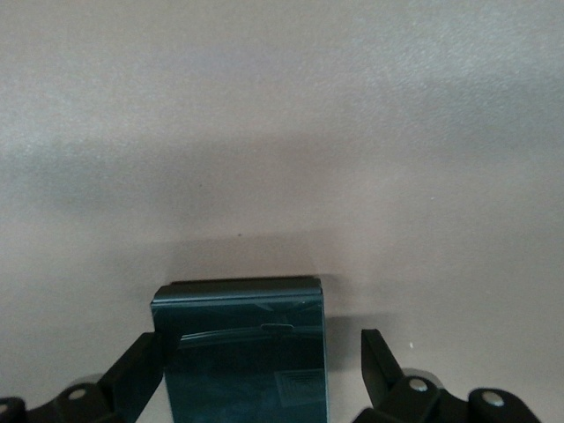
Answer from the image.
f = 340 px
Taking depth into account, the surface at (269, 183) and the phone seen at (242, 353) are 71 mm apart.
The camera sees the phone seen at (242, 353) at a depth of 140 mm.
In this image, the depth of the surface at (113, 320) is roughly 158 mm.
